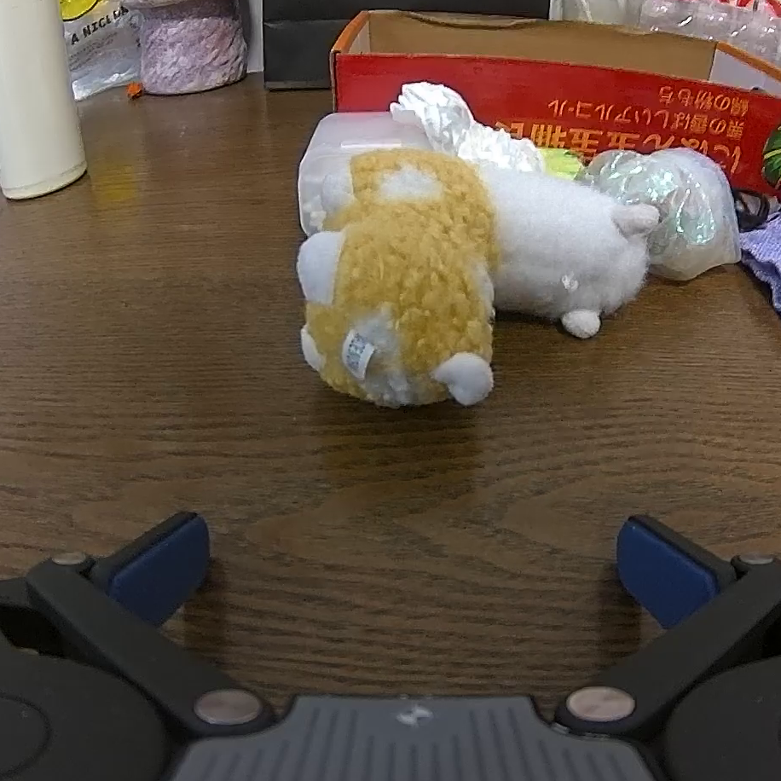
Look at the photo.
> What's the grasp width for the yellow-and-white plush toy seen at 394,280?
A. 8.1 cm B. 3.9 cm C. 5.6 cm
C
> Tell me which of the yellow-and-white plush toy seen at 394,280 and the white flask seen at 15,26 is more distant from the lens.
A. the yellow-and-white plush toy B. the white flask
B
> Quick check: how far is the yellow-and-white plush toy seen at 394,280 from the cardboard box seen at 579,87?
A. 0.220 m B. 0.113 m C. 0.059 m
A
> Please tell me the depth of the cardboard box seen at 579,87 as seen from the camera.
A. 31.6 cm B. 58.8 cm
A
